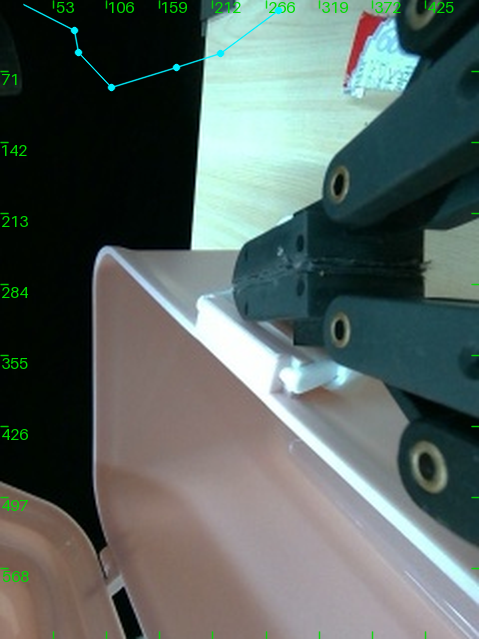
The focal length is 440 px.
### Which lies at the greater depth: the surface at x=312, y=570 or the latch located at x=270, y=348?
The surface at x=312, y=570

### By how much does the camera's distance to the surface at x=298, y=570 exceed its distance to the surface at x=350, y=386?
5.8 inches

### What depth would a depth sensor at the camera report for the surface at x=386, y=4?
7.8 inches

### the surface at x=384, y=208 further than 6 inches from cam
No

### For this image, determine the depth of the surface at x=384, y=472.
2.6 inches

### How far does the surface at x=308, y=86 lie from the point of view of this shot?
9.6 inches

